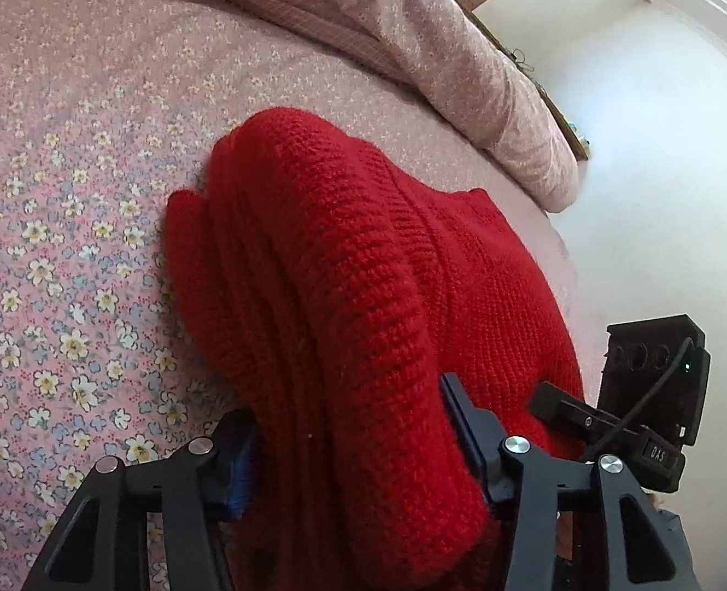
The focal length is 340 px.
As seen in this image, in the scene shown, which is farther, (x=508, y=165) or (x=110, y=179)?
(x=508, y=165)

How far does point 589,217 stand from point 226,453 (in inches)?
84.05

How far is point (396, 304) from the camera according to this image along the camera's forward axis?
0.078m

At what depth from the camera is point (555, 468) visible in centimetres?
6.4

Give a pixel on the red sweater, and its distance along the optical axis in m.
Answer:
[360, 321], 0.076 m

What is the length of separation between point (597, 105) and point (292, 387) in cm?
261.4

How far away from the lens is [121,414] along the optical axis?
9.2cm

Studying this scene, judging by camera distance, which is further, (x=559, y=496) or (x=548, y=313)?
(x=548, y=313)

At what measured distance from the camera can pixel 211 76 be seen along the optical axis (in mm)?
197

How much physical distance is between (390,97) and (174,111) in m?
0.327

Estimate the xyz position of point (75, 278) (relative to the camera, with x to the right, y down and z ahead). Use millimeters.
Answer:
(-113, -7, 95)

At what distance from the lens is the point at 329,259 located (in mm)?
79

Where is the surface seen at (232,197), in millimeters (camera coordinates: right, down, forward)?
(-43, -32, 100)

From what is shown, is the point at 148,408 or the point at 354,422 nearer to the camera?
the point at 354,422

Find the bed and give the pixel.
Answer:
(33, 254)

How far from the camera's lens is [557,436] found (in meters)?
0.145

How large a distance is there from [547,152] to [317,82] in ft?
2.074

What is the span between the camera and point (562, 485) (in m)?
0.062

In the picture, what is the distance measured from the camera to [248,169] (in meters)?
0.094
